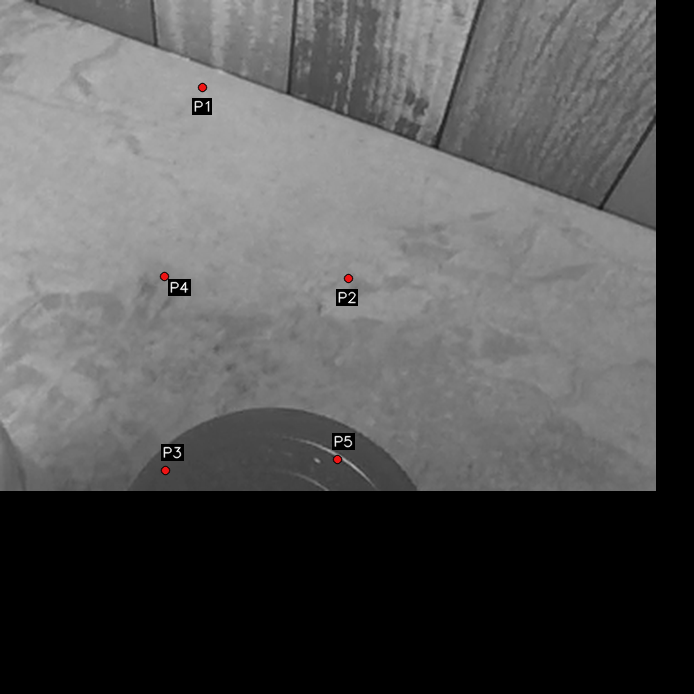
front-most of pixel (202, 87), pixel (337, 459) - Pixel (337, 459).
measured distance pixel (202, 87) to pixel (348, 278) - 15.2 cm.
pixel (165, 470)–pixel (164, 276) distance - 25.9 cm.
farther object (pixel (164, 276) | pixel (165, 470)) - Pixel (164, 276).
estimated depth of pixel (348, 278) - 34.4 cm.
